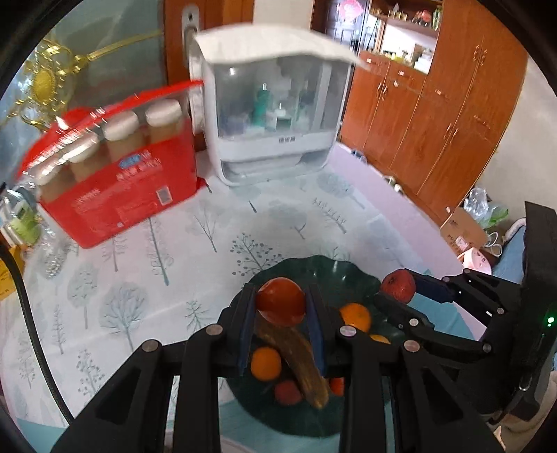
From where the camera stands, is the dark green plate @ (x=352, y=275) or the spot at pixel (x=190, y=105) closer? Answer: the dark green plate @ (x=352, y=275)
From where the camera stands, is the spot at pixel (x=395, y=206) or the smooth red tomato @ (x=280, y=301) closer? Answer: the smooth red tomato @ (x=280, y=301)
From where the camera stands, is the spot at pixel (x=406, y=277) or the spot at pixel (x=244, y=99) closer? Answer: the spot at pixel (x=406, y=277)
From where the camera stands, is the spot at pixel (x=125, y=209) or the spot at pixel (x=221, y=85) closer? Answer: the spot at pixel (x=221, y=85)
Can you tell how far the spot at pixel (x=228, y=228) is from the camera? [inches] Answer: 13.7 in
